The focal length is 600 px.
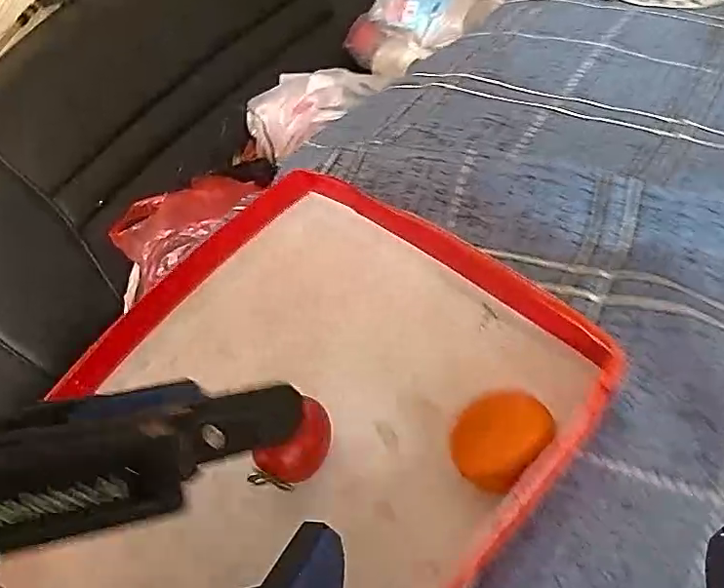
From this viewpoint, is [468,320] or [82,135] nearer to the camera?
[468,320]

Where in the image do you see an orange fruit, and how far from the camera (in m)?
[503,439], 0.183 m

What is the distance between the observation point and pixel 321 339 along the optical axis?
0.271m

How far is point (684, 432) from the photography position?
7.39 inches

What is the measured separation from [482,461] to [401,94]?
0.289 metres

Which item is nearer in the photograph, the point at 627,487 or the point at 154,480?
the point at 154,480

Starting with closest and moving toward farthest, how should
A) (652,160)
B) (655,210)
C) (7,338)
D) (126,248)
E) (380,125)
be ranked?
1. (655,210)
2. (652,160)
3. (380,125)
4. (126,248)
5. (7,338)

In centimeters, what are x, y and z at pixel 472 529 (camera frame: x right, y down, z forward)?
(3.6, 8.1, 19.2)

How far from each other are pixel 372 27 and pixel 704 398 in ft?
3.004

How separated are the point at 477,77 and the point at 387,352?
0.729ft

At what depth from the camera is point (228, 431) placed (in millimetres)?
159

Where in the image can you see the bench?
(702, 190)

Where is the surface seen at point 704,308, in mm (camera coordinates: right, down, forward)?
(136, 3, 213)

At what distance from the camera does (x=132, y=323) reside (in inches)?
11.39

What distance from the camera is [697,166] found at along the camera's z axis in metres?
0.273

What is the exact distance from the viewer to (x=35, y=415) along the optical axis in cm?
18.3

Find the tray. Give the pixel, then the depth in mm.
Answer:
[409, 234], 268 mm

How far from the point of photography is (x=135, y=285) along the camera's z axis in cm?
81.7

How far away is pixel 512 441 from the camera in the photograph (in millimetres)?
182

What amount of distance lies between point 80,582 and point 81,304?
2.304 ft
